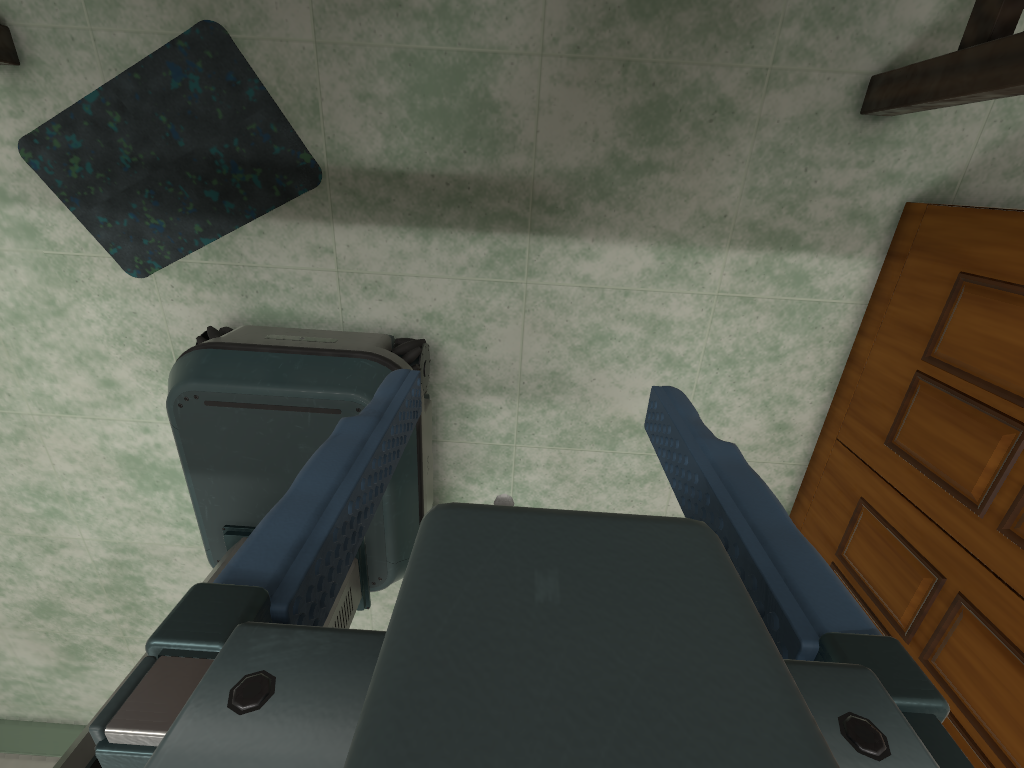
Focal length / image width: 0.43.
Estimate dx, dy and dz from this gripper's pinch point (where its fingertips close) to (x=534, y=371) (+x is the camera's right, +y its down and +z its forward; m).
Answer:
(0.043, -0.034, 0.896)

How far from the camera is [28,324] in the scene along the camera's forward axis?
41.82 inches

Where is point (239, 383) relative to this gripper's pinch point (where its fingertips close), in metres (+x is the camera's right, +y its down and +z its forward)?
(-0.486, -0.006, 0.653)

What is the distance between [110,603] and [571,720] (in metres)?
1.967

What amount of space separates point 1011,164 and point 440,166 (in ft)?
3.476

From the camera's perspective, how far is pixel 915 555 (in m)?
0.816

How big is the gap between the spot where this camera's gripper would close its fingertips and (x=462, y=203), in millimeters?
845

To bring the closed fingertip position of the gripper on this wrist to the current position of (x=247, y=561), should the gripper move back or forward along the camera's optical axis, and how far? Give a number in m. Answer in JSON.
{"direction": "back", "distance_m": 0.087}

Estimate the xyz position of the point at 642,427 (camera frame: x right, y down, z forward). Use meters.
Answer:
(0.311, 0.104, 1.113)

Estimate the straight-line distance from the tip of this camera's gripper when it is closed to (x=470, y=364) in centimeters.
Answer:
90.2

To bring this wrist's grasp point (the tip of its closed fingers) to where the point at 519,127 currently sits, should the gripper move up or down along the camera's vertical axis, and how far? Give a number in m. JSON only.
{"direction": "up", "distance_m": 0.481}

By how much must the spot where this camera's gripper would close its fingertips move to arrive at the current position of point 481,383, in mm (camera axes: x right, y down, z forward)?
(-78, -6, 913)

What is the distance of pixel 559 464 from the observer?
45.83 inches

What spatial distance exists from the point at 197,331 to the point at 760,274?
4.025ft

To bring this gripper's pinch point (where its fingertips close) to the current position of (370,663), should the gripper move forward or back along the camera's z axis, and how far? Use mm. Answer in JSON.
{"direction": "back", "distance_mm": 113}

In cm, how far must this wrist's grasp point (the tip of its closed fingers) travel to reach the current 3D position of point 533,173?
83.7

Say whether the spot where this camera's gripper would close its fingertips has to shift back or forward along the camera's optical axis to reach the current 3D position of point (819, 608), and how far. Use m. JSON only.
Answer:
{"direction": "back", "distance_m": 0.090}

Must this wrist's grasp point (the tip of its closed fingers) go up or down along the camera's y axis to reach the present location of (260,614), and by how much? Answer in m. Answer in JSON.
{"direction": "down", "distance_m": 0.030}

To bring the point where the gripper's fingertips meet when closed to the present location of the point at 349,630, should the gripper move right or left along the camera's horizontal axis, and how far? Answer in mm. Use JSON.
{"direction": "left", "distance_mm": 29}

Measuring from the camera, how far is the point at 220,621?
0.068 metres
